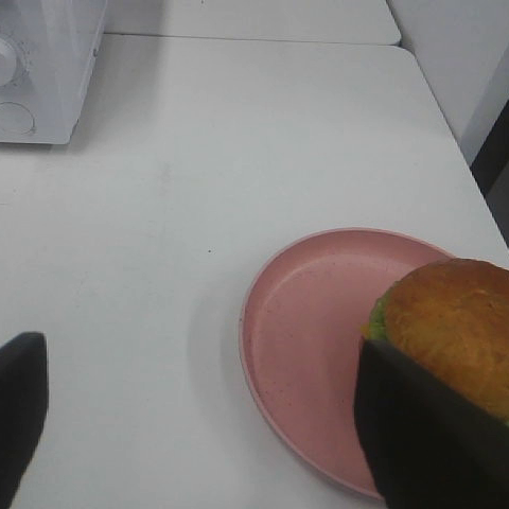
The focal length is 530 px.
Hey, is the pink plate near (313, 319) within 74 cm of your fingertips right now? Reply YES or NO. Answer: YES
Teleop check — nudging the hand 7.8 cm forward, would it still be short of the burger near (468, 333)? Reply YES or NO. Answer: YES
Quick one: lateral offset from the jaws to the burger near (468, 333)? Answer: 14.9 cm right
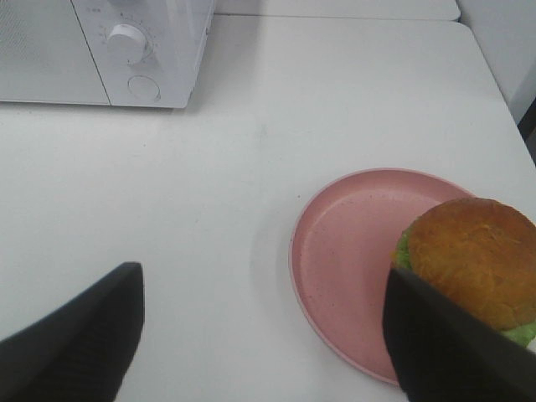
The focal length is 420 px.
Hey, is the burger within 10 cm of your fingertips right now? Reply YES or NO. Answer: NO
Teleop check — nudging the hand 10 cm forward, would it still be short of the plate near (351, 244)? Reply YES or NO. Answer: YES
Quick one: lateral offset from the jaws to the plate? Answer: 8.4 cm right
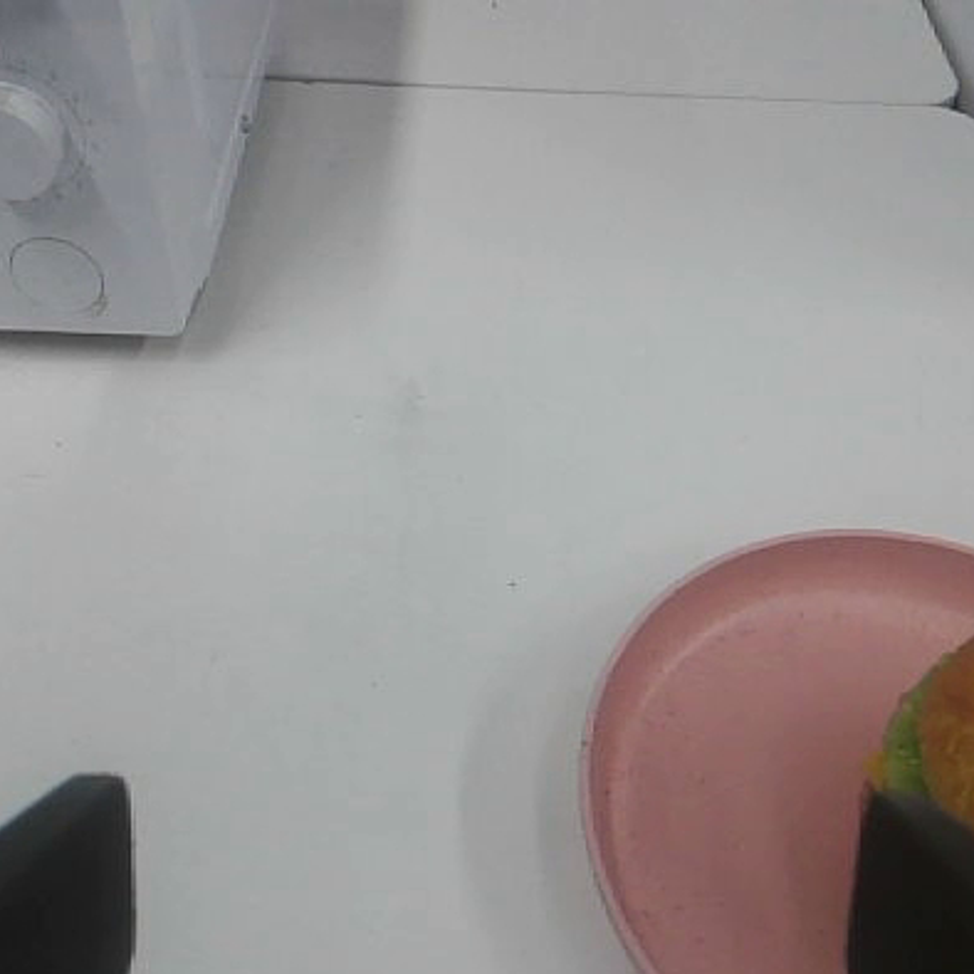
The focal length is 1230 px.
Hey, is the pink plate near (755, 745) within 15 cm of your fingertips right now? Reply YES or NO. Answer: NO
